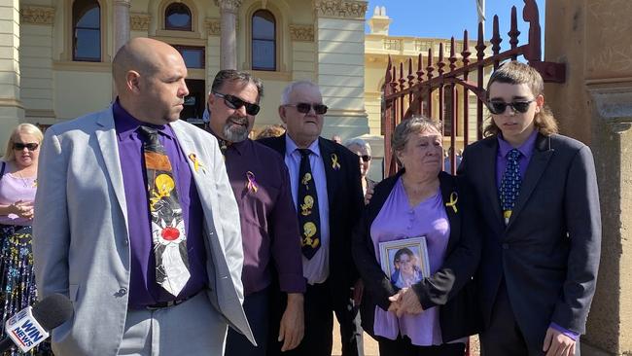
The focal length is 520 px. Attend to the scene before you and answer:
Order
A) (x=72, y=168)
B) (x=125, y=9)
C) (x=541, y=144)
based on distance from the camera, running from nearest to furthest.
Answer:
(x=72, y=168)
(x=541, y=144)
(x=125, y=9)

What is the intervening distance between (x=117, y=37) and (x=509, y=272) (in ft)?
62.4

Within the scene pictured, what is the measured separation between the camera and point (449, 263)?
265 centimetres

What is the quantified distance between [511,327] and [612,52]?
1.59 metres

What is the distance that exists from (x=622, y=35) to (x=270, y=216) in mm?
2168

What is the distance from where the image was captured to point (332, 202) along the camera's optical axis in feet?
10.9

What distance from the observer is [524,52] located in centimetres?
314

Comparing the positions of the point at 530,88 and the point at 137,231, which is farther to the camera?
the point at 530,88

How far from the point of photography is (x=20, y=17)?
1989 centimetres

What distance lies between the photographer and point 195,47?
2220cm

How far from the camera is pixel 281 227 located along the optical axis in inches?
116

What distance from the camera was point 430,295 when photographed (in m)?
2.60

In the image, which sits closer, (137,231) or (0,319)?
(137,231)

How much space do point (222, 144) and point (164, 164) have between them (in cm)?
82

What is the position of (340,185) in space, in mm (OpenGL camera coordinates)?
(162, -48, -3389)

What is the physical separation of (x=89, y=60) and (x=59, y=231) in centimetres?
2129

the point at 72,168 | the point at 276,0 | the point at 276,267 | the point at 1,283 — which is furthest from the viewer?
the point at 276,0

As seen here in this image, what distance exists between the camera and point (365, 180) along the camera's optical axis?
17.8ft

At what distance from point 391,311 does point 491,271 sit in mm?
557

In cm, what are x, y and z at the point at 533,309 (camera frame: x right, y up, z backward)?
(101, -62, -243)

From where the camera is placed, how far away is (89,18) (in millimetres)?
21188

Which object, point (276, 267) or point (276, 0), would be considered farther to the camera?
point (276, 0)

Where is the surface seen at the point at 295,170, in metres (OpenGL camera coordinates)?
(-0.14, 0.05, -3.39)
